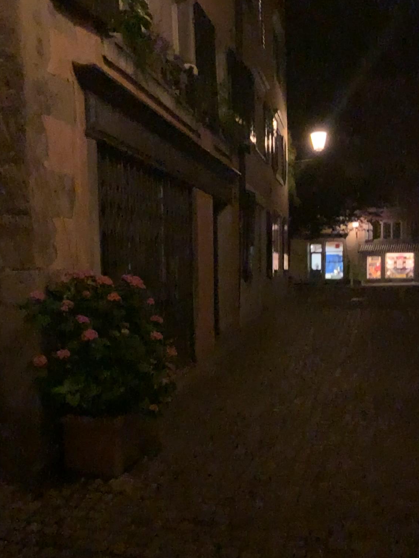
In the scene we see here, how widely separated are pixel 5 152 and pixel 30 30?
804 mm

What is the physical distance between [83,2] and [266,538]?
12.1 feet

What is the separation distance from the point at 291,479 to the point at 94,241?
2.21 m

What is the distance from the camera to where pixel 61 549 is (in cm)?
292

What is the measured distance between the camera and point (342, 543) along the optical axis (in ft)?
9.41

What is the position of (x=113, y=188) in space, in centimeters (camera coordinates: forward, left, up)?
(484, 77, 73)

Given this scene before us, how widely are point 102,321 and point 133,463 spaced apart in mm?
975

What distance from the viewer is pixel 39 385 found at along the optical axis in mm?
3647

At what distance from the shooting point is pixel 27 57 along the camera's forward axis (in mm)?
3759

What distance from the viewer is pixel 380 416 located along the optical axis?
4803mm

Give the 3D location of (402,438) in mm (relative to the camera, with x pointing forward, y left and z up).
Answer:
(4246, -1408, -1161)

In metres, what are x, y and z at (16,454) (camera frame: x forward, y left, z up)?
(3.74, 1.21, -1.11)

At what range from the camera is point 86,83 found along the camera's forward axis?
4.30m

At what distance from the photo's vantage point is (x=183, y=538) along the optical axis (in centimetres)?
300

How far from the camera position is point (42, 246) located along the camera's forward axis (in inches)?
151

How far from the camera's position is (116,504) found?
3378mm

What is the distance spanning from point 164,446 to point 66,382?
106cm
